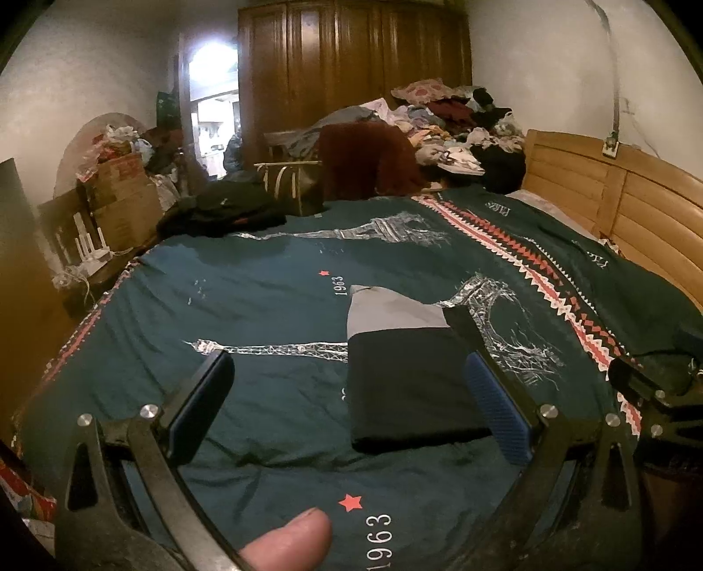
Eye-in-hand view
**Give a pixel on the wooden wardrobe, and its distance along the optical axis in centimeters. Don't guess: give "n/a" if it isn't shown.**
(352,79), 157.6 centimetres

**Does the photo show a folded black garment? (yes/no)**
Yes

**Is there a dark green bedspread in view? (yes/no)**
Yes

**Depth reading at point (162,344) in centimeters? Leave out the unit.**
45.9

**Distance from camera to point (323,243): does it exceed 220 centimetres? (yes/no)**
No

